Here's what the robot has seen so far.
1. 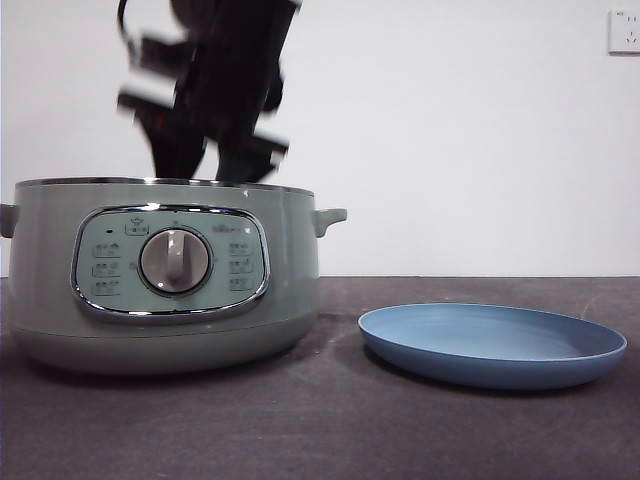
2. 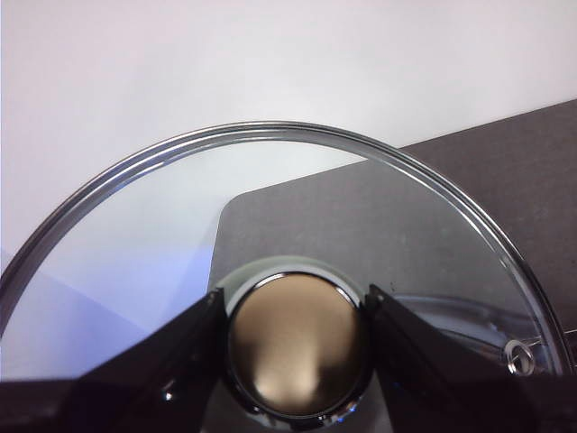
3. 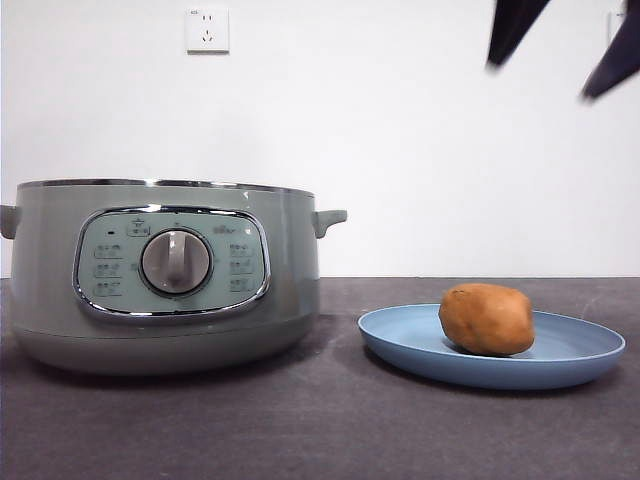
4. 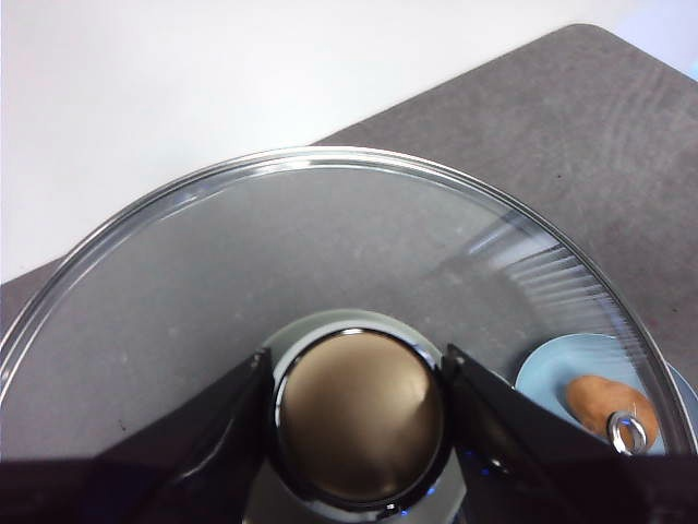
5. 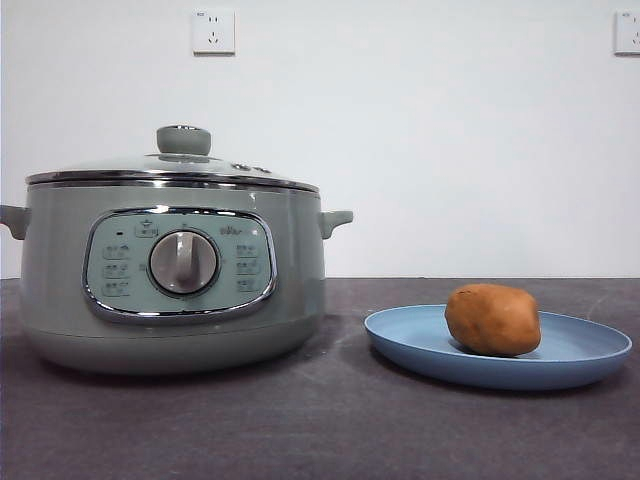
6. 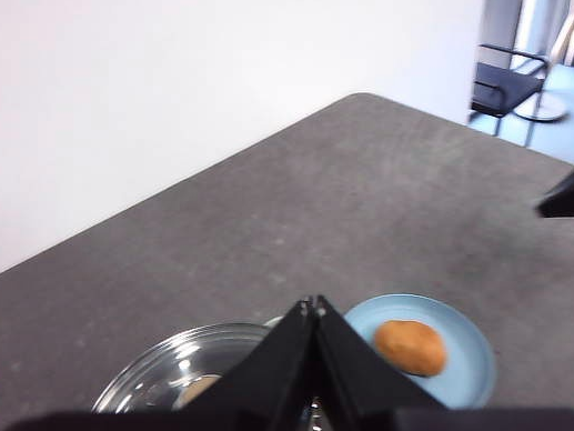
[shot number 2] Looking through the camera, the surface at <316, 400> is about 10.4 cm away.
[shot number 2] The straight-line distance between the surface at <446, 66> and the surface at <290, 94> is 25.0 cm.
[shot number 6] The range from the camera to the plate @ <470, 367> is 62.7 cm.
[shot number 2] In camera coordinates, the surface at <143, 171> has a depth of 17.4 cm.
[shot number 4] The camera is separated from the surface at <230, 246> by 54.9 cm.
